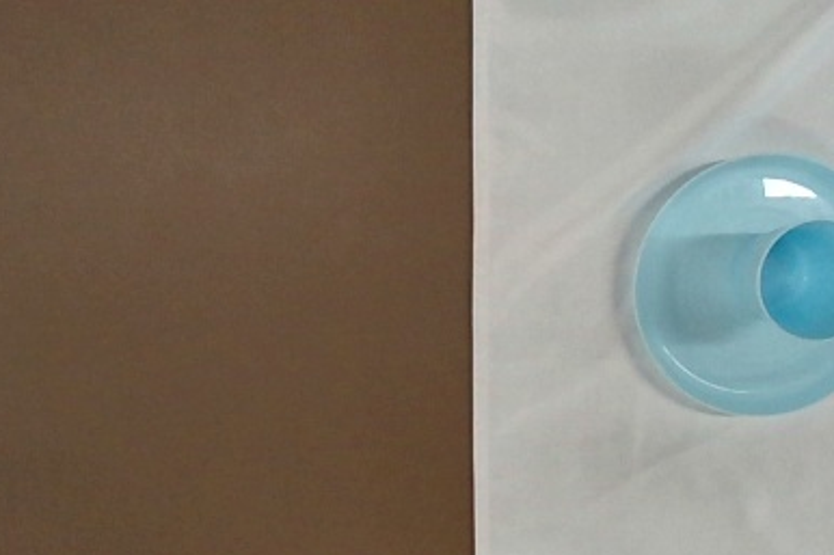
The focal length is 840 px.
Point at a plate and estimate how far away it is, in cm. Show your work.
Position in the image: (748, 370)
Opposite edges: (763, 156), (763, 413)
Span in the image = 413 - 156 = 257 px
Physical span ≈ 18.4 cm
Distance from the camera = focal length * physical span / span in the image = 840 * 18.4 / 257 = 60.1 cm
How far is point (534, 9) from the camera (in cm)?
57.1
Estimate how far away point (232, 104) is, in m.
0.583
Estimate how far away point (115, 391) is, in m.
0.617
